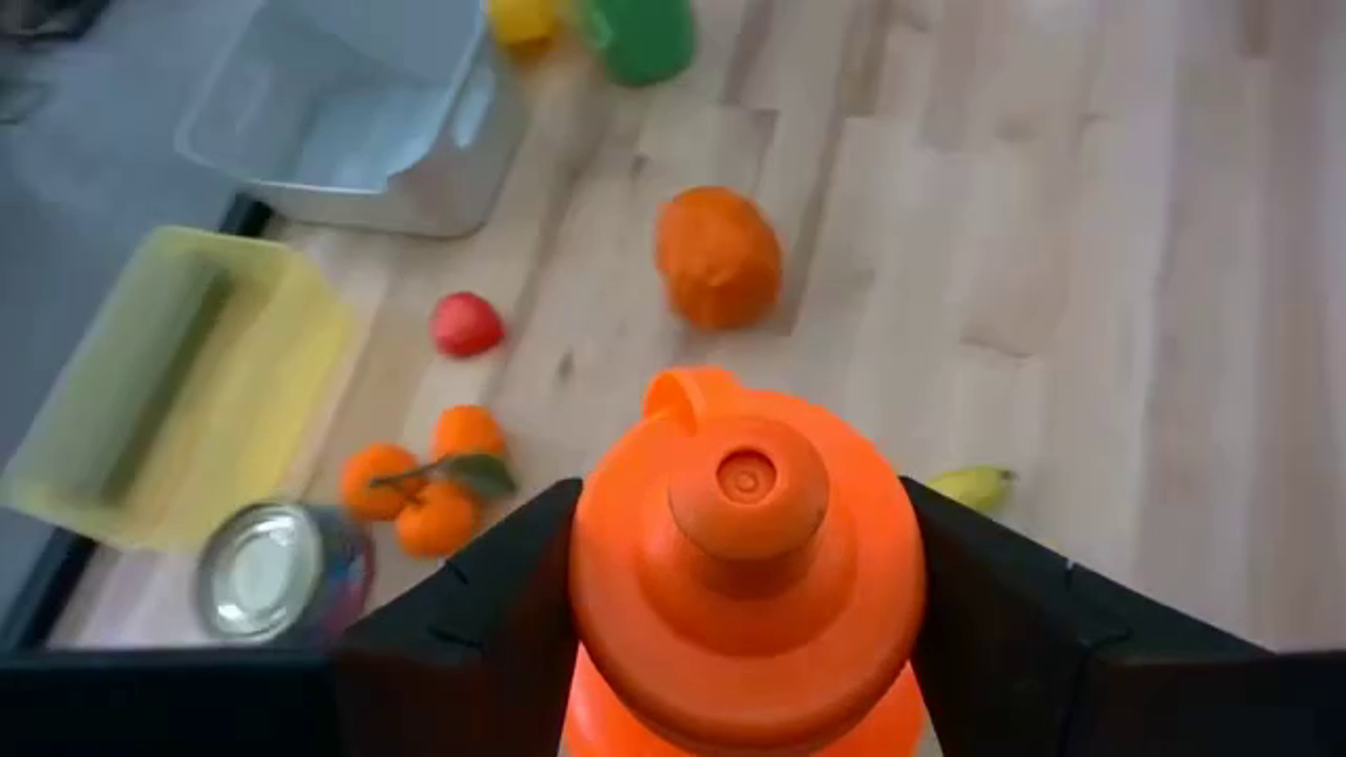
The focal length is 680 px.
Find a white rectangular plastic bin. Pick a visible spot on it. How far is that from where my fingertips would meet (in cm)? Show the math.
Where the fingertips would meet: pixel (742, 504), depth: about 11.0 cm
White rectangular plastic bin: pixel (358, 114), depth: about 51.9 cm
Forward = object depth - fingertip depth = 51.9 - 11.0 = 40.9 cm
Right of the fingertips: about -25.6 cm
Down from the fingertips: about -22.7 cm
Total distance = sqrt(forward^2 + right^2 + down^2) = sqrt(40.9^2 + (-25.6)^2 + (-22.7)^2) = 53.3 cm
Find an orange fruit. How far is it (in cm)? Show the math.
Location: (375, 503)
Edge pixels: (350, 509), (406, 453)
Span in pixels = sqrt((406 - 350)^2 + (509 - 453)^2) = 79 px
Real span: about 4.2 cm
Distance from the camera = focal length * real span / span in pixels = 680 * 4.2 / 79 = 36.2 cm
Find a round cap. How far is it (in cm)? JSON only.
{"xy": [749, 566], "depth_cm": 7.3}
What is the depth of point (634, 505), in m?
0.086
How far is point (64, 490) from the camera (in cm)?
40.7
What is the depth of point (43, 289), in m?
1.892
